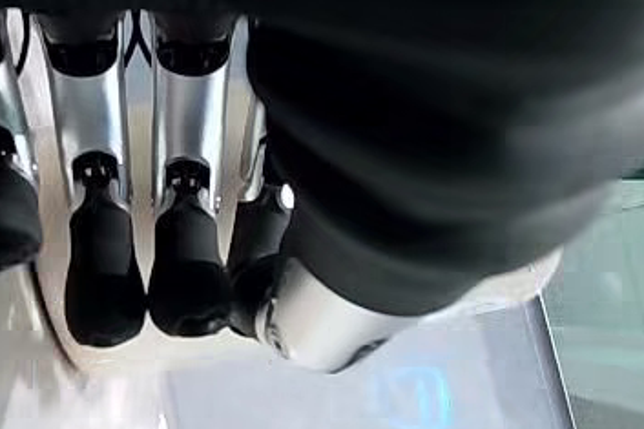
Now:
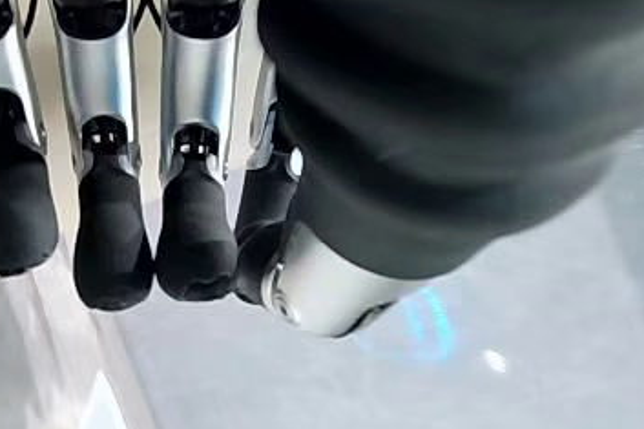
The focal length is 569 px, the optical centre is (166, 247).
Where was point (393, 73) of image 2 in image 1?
on the gripper
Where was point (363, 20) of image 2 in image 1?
on the gripper
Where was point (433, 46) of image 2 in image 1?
on the gripper
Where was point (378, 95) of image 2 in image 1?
on the gripper
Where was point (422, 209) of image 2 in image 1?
on the gripper
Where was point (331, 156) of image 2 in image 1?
on the gripper
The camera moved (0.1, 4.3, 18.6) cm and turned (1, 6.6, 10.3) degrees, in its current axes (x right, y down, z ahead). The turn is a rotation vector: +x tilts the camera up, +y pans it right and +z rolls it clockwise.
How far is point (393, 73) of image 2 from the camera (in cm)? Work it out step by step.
Same point in image 1: it moves with the camera, so can't triangulate
Depth by eye ≈ 5.3 cm
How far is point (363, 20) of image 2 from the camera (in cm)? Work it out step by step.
Same point in image 1: it moves with the camera, so can't triangulate
Depth by eye ≈ 5.3 cm
